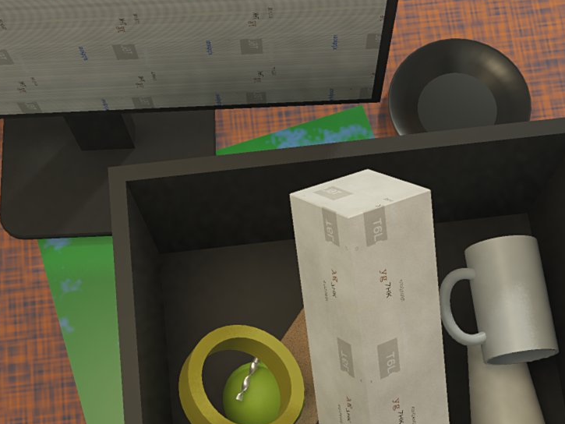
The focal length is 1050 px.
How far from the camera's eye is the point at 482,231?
3.466 ft

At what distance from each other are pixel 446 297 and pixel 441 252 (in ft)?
0.460

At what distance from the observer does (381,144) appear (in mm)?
855

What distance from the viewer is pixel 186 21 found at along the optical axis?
0.810m

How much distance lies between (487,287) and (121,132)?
389 millimetres

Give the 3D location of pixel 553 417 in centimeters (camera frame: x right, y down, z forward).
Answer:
(25.8, 19.5, 99.9)

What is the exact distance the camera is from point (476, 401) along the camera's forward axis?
3.125 ft

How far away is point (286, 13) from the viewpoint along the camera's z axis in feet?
2.641

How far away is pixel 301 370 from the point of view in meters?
0.953

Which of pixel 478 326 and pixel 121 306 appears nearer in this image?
pixel 121 306

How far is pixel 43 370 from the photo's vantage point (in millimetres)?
1024

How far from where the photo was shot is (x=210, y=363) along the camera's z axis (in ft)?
3.345

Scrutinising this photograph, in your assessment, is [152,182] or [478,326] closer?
[152,182]

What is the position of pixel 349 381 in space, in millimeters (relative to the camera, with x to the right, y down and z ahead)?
(47, 120, 745)

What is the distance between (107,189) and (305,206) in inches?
15.38

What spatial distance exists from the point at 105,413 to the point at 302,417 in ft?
0.675

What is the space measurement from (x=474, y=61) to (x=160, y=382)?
47.0cm

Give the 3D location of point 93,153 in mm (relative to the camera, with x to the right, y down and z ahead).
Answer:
(-194, -60, 1082)

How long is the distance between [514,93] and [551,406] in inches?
12.63

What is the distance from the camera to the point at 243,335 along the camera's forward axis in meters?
0.852
